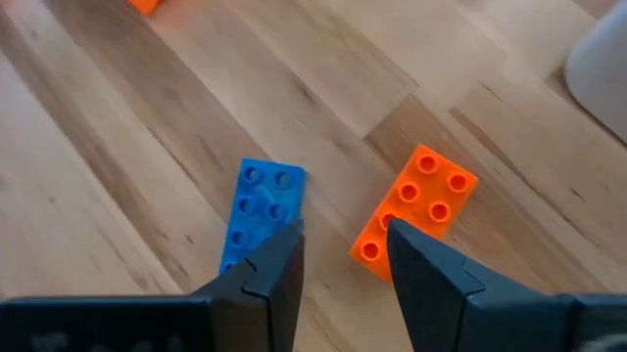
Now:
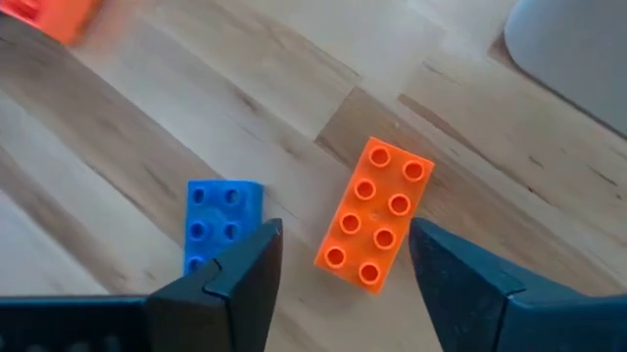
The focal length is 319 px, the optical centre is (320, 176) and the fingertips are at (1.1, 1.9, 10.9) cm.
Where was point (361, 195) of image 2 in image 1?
[404, 197]
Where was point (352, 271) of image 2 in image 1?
[385, 266]
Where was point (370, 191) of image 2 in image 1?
[413, 194]
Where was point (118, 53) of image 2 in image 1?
[190, 28]
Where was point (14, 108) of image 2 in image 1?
[91, 66]
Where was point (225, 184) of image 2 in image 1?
[276, 166]
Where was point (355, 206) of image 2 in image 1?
[396, 207]
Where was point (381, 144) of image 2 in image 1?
[430, 152]
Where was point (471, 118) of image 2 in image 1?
[519, 142]
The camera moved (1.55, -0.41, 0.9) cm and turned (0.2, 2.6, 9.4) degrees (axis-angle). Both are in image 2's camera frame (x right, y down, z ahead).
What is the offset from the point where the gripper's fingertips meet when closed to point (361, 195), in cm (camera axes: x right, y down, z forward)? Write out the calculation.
In image 1: (404, 197)
Lens distortion: small
Corrected for the turn = (404, 197) rotated by (-0.2, -2.6, -9.4) degrees = (391, 185)
Shift in x = 391 - 361 = 30 px
Pixels from centre = 391 - 320 = 71 px
Depth = (focal length * move right - pixels from centre * move ahead) / shift = (319 * 1.55 - 71 * 0.9) / 30 = (494.45 - 63.9) / 30 = 430.55 / 30 = 14.4 cm
Right of the camera = (x - centre x) * depth / focal length = (361 - 320) * 14.4 / 319 = 1.9 cm
Down from the camera = (y - centre y) * depth / focal length = (195 - 176) * 14.4 / 319 = 0.9 cm
From the fingertips = (right, down, depth) - fingertips = (1.9, 0.9, 14.4) - (1.1, 1.9, 10.9) = (0.8, -1.0, 3.5) cm
Between the fingers? no
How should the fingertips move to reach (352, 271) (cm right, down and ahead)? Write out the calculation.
In image 1: (385, 266)
Lens distortion: small
Corrected for the turn = (385, 266) rotated by (-0.2, -2.6, -9.4) degrees = (384, 256)
Shift in x = 384 - 352 = 32 px
Pixels from centre = 384 - 320 = 64 px
Depth = (focal length * move right - pixels from centre * move ahead) / shift = (319 * 1.55 - 64 * 0.9) / 32 = (494.45 - 57.6) / 32 = 436.85 / 32 = 13.7 cm
Right of the camera = (x - centre x) * depth / focal length = (352 - 320) * 13.7 / 319 = 1.4 cm
Down from the camera = (y - centre y) * depth / focal length = (271 - 176) * 13.7 / 319 = 4.1 cm
From the fingertips = (right, down, depth) - fingertips = (1.4, 4.1, 13.7) - (1.1, 1.9, 10.9) = (0.3, 2.2, 2.8) cm
Between the fingers? no
